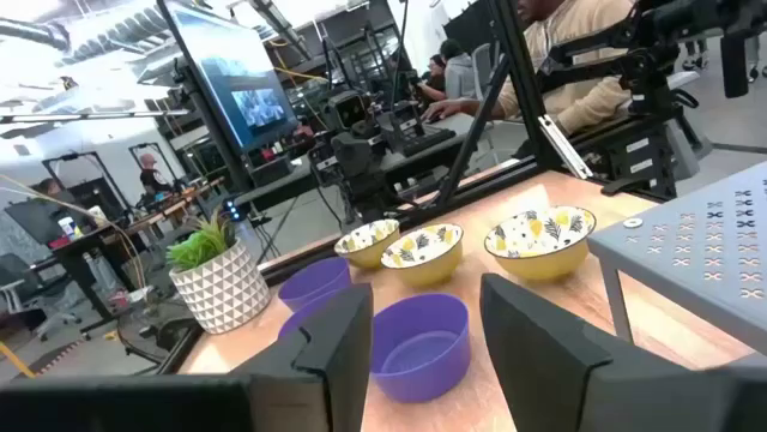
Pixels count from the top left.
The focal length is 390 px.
Say whether the bowls @ (414, 342) is less than 60 cm from the pincer tips. (Y/N) -> Y
